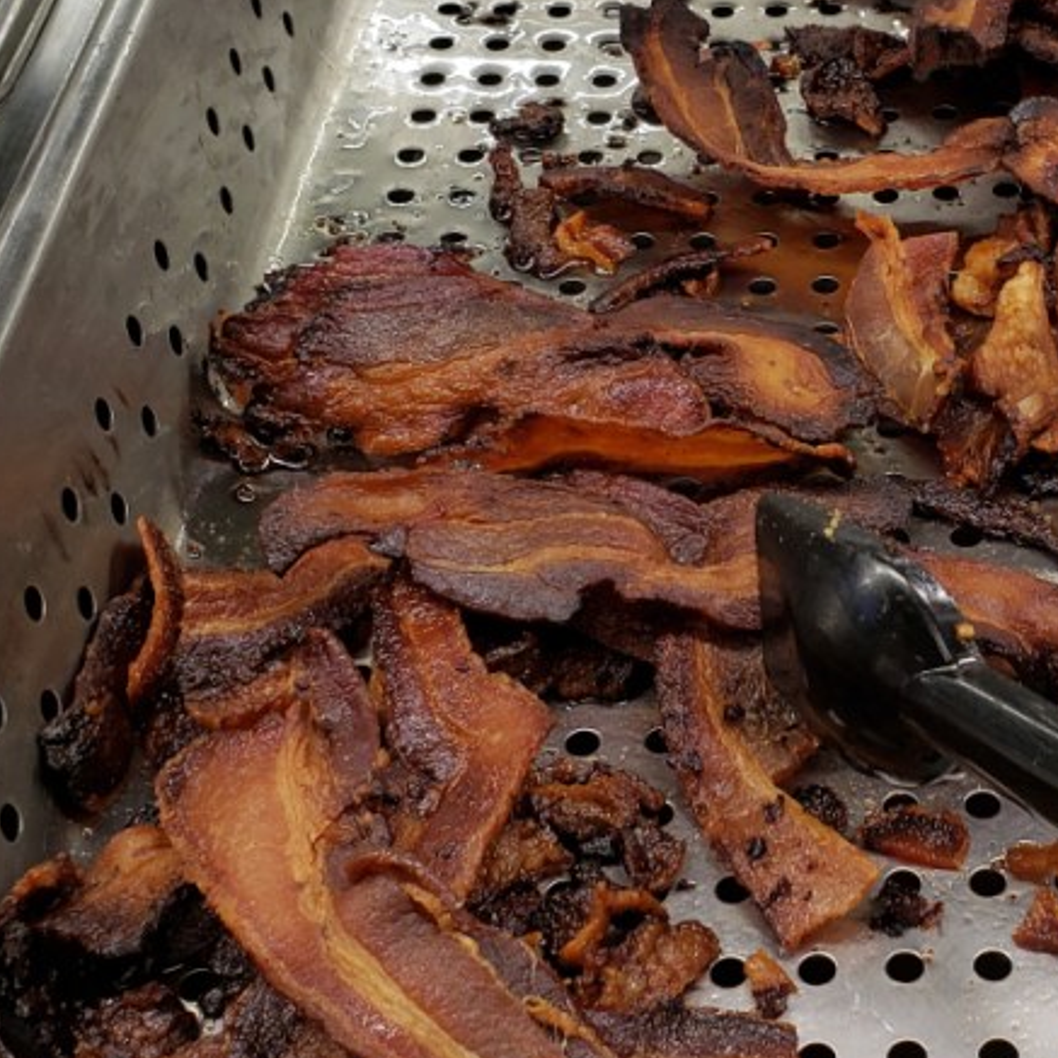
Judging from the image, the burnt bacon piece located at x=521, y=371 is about 13.2 cm long.
